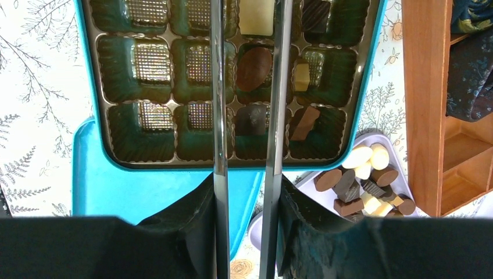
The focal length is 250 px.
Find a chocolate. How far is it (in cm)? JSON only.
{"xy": [256, 61], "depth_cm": 16.9}
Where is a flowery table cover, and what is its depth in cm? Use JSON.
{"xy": [45, 101], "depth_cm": 20.4}
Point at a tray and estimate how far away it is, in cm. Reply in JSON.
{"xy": [146, 40], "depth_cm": 16.0}
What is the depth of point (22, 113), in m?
0.20
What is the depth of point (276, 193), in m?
0.10
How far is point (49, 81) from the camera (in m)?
0.20
